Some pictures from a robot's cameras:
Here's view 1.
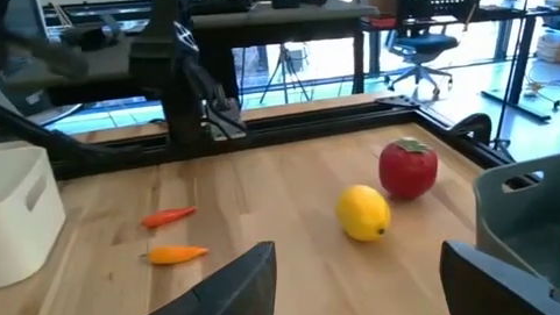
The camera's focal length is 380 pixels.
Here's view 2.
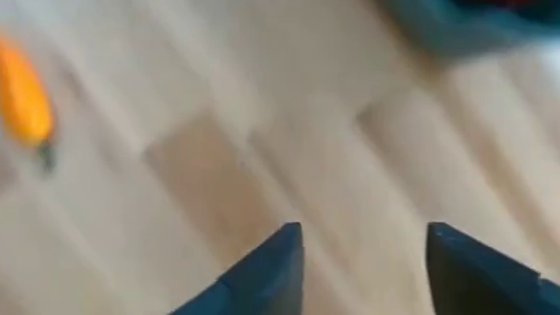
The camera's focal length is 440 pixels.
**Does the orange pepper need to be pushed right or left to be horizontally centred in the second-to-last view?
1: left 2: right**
2

